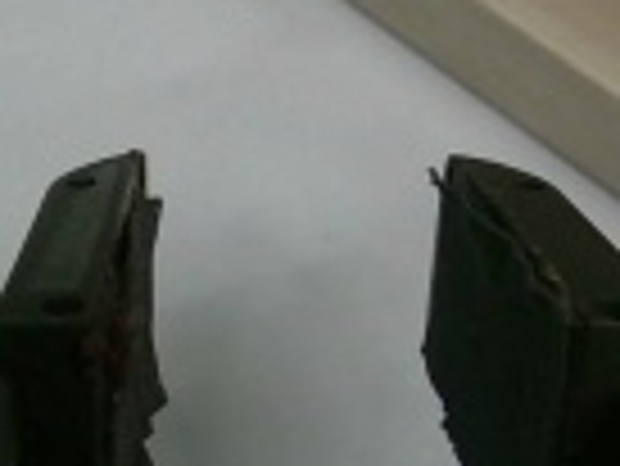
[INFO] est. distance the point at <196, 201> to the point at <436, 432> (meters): 0.051
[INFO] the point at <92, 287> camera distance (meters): 0.079
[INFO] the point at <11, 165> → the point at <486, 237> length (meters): 0.090
